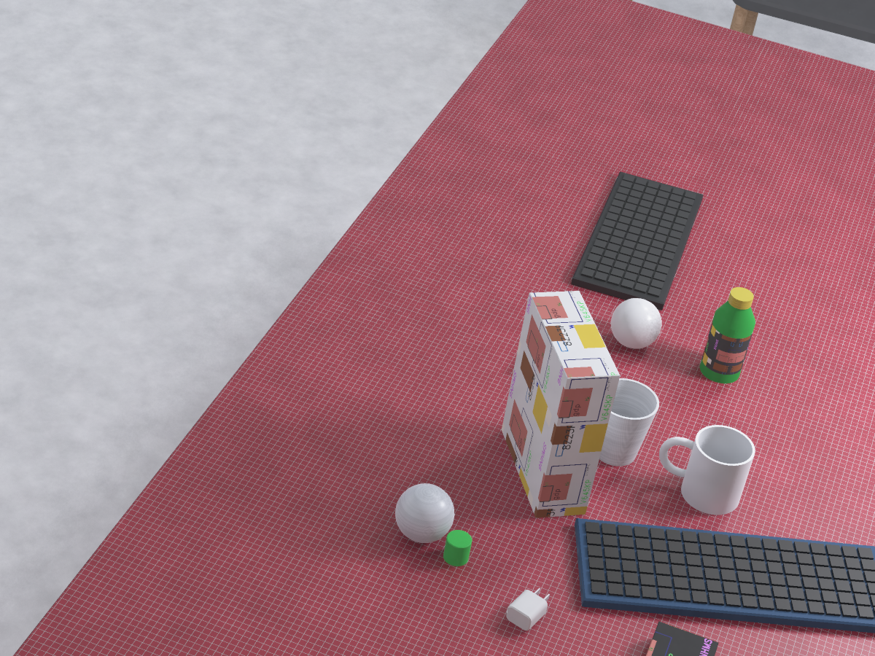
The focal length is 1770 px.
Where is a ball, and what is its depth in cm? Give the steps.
Location: (636, 323)
Edge pixels: (618, 341), (654, 305)
Apparent size = √((654 − 618)² + (341 − 305)²) = 51 px
Physical size ≈ 6.5 cm
Distance = focal length × physical size / apparent size = 1770 × 6.5 / 51 = 225.6 cm
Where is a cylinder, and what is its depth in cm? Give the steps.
Location: (457, 547)
Edge pixels: (454, 565), (461, 530)
Apparent size = √((461 − 454)² + (565 − 530)²) = 36 px
Physical size ≈ 4.0 cm
Distance = focal length × physical size / apparent size = 1770 × 4.0 / 36 = 196.7 cm
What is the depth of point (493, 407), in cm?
220.4
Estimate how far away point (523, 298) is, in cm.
239.3
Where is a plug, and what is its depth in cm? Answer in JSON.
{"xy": [527, 609], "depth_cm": 190.7}
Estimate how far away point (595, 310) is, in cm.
239.2
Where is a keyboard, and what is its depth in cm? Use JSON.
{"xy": [725, 575], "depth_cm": 199.7}
